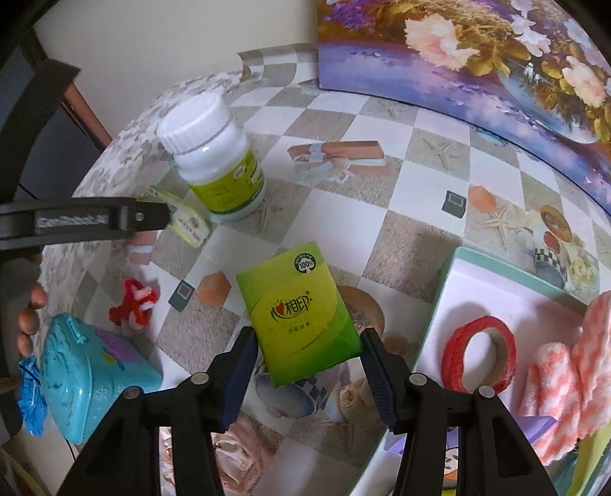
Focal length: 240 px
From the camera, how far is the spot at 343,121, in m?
0.244 metres.
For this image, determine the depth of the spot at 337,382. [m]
0.134 metres.
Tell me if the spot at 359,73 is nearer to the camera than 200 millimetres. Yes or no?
No.
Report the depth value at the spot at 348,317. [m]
0.106 metres.
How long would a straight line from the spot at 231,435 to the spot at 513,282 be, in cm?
21.1 centimetres.
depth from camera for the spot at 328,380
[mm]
136 millimetres.
